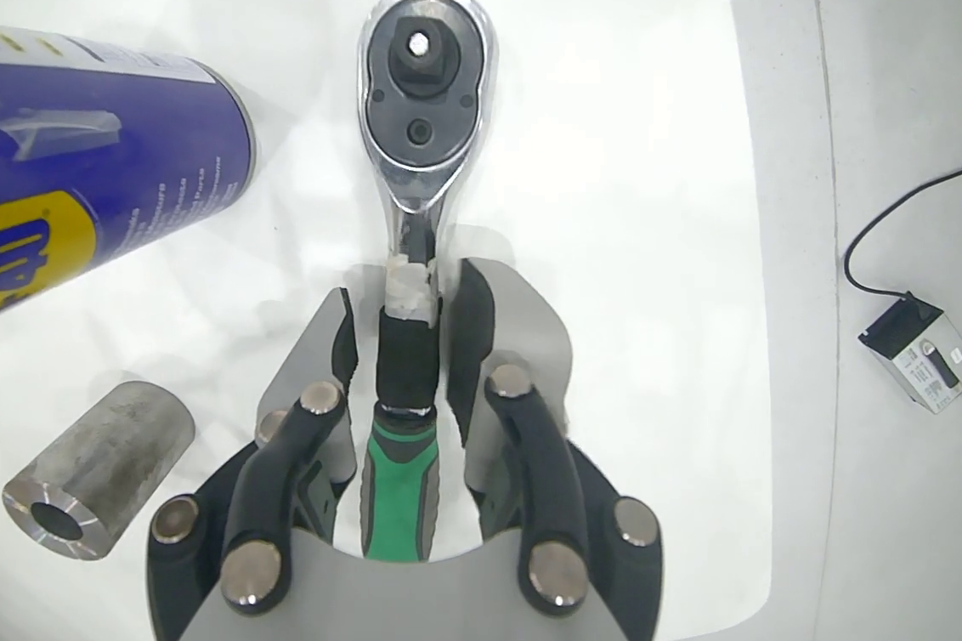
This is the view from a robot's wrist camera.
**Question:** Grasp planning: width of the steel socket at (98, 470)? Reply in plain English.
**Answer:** Something like 4 cm.

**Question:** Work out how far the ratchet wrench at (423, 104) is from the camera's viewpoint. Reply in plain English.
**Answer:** I'd estimate 9 cm.

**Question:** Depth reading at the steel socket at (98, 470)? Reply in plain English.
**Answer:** Roughly 13 cm from the viewpoint.

